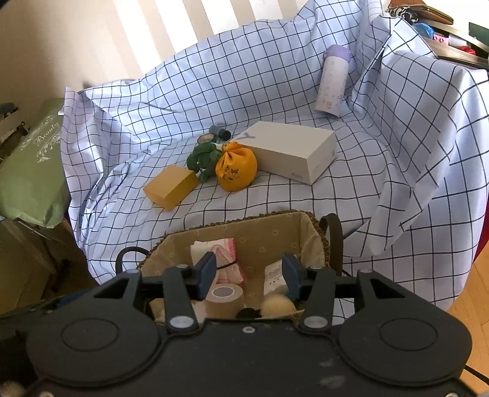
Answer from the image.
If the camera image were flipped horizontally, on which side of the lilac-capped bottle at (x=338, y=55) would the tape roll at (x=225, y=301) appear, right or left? Right.
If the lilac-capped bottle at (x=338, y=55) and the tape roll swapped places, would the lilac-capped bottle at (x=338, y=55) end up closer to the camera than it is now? Yes.
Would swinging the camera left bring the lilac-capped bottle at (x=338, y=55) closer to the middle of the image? No.
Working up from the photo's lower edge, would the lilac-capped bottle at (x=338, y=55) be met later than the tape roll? Yes.
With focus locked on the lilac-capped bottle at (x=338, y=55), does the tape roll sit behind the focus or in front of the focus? In front of the focus.
